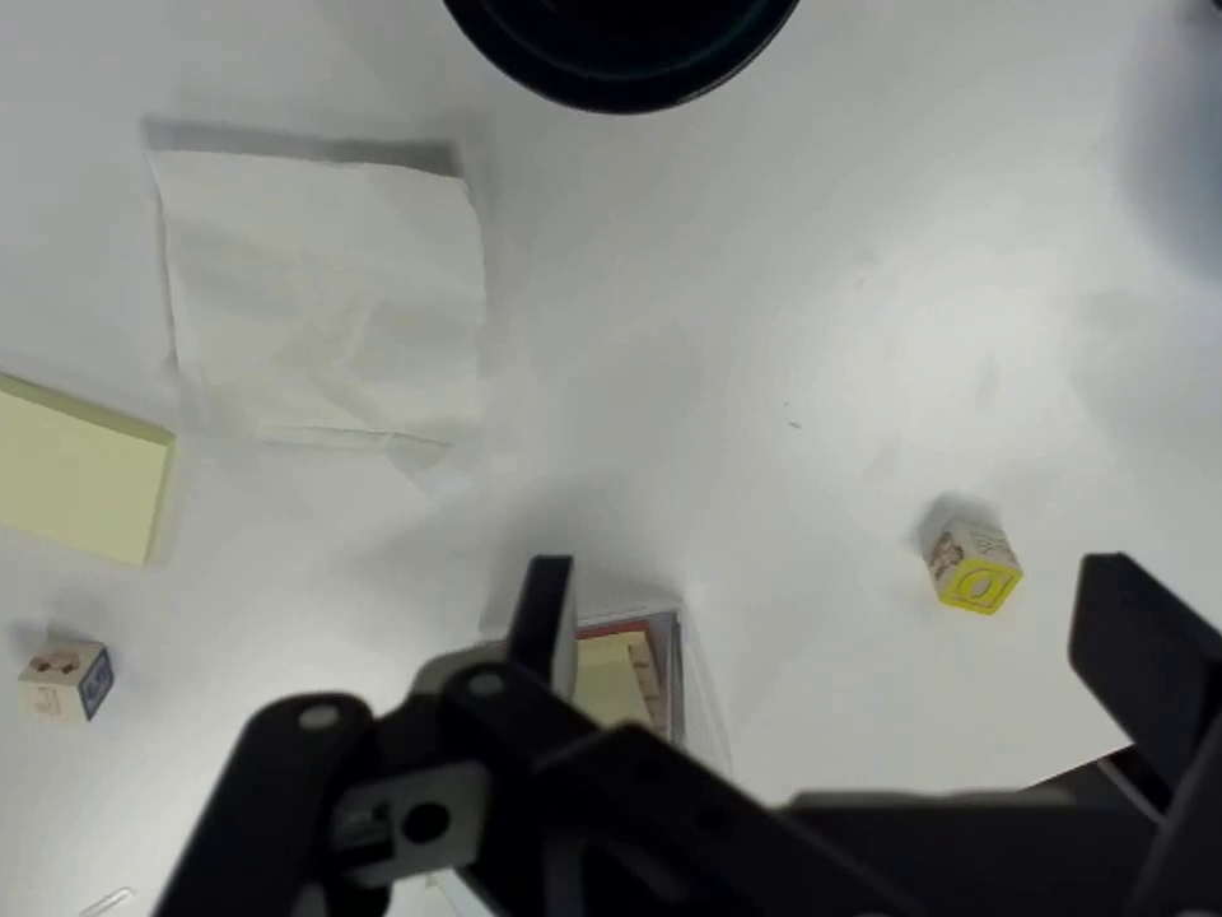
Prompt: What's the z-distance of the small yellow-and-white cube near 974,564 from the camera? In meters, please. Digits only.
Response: 0.440

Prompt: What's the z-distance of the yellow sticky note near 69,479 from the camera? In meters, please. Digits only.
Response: 0.435

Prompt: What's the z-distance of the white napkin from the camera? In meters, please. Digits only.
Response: 0.377

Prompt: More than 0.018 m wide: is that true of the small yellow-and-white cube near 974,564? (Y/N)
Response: Y

